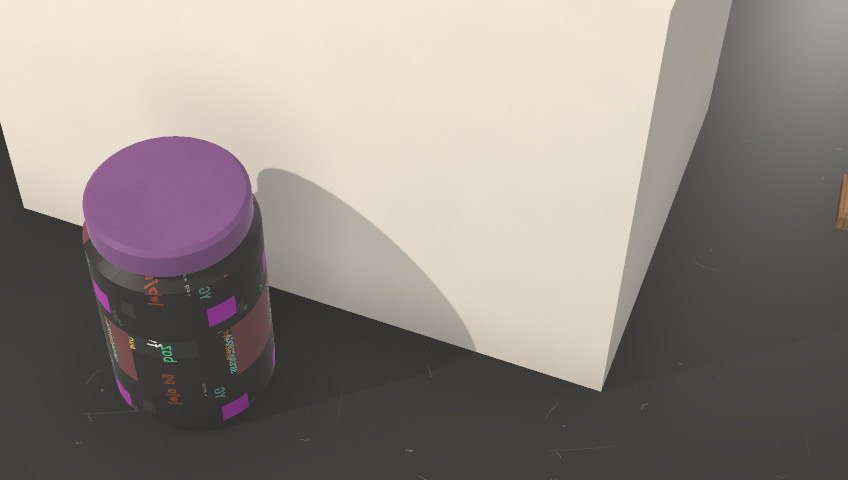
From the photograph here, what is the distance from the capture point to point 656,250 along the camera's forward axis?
71.4 cm

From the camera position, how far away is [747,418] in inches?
25.54

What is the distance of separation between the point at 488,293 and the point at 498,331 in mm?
25

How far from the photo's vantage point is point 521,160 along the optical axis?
0.57 metres

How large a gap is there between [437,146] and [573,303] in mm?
95

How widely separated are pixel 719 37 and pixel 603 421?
0.20m

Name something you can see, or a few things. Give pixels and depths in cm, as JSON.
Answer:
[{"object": "jar", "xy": [180, 279], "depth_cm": 56.6}]

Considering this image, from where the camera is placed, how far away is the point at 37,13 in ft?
2.02

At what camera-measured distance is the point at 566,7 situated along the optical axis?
50.8cm

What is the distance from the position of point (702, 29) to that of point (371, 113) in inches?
5.89

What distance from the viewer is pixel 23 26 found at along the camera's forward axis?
0.62 m

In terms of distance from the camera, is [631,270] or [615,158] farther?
[631,270]

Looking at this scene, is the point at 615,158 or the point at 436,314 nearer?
the point at 615,158

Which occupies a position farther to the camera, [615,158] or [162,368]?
[162,368]

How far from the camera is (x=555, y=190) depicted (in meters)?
0.57

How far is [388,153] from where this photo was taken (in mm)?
596

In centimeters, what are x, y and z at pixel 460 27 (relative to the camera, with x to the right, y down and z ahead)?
(1.3, -7.8, 53.3)

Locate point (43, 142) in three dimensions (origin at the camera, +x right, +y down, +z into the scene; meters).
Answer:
(-0.178, -0.046, 0.680)
